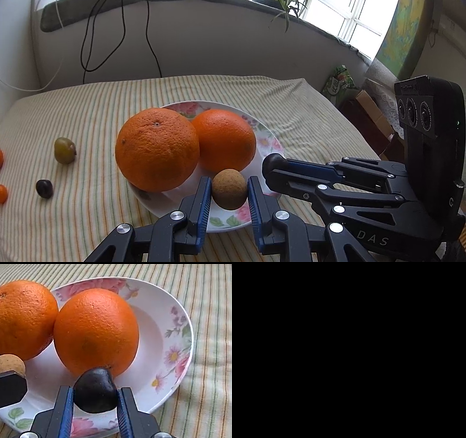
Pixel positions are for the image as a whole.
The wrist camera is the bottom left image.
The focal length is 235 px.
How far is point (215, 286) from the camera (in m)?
0.244
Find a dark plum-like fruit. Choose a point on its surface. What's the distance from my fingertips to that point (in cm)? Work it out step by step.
Where the fingertips would meet: at (94, 399), depth ≈ 12.9 cm
Dark plum-like fruit: at (95, 390), depth ≈ 11.4 cm
Ahead = object depth - fingertip depth = 11.4 - 12.9 = -1.5 cm
Right of the fingertips ≈ 0.0 cm
Down from the fingertips ≈ -0.9 cm
Straight-line distance = sqrt(ahead^2 + right^2 + down^2) = sqrt((-1.5)^2 + 0.0^2 + (-0.9)^2) = 1.7 cm
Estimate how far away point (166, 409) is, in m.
0.161
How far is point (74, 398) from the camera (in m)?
0.121
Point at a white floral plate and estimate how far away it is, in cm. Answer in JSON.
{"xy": [170, 307], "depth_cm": 19.6}
